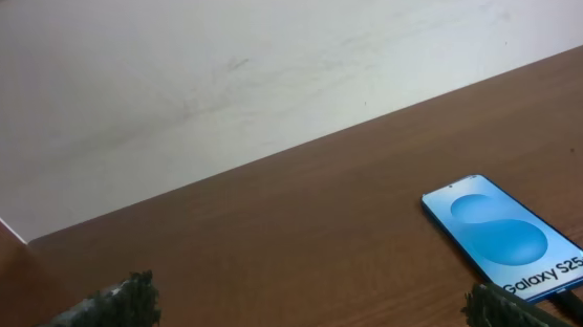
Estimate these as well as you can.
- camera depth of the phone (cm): 27.7
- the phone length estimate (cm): 15.7
